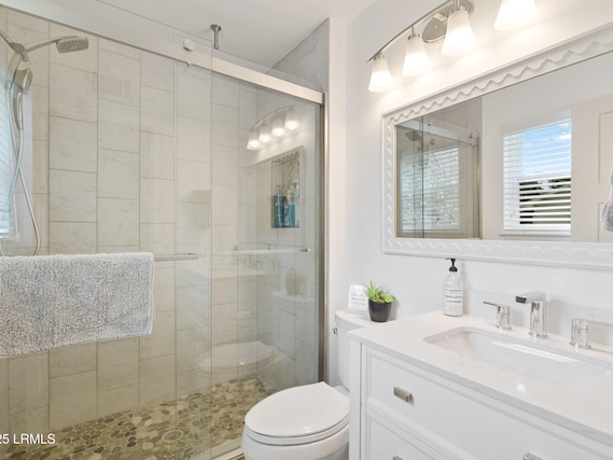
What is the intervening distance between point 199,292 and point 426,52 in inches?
61.5

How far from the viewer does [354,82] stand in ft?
6.07

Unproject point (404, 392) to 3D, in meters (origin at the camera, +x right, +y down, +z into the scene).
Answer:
(0.28, 0.46, 0.85)

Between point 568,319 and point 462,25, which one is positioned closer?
point 568,319

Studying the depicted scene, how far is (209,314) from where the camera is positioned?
1608 millimetres

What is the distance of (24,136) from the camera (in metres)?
1.29

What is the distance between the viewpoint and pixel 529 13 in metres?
1.02

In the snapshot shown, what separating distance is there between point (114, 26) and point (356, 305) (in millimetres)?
1687

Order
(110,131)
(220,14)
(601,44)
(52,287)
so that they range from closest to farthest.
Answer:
(601,44) < (52,287) < (110,131) < (220,14)

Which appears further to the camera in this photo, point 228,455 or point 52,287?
point 228,455

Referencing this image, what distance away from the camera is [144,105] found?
144 centimetres

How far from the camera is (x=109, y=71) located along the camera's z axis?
1.36m

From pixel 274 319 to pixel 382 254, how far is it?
0.77 metres

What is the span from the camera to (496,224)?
115 cm

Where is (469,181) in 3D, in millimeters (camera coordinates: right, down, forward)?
(680, -201, 1256)

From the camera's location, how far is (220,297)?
5.45ft

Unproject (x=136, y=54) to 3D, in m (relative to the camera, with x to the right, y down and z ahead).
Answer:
(-0.75, -0.77, 1.37)

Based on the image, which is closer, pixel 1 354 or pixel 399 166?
pixel 1 354

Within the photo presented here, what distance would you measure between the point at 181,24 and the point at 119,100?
881mm

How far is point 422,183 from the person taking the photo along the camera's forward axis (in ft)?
4.78

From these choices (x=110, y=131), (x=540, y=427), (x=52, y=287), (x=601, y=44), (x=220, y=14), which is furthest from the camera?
(x=220, y=14)

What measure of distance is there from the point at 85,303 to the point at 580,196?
5.68 ft

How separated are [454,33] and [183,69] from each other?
119cm
